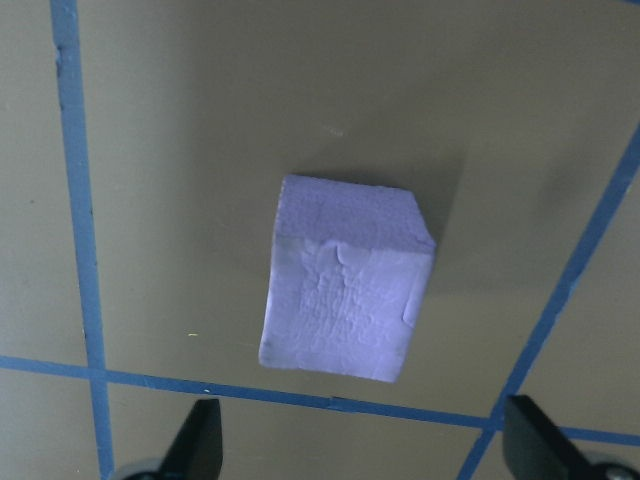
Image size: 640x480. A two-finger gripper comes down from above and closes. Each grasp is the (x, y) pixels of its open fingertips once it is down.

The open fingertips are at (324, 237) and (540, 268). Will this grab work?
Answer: No

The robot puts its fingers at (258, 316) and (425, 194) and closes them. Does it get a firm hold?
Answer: Yes

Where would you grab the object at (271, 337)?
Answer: [[246, 257], [431, 281]]

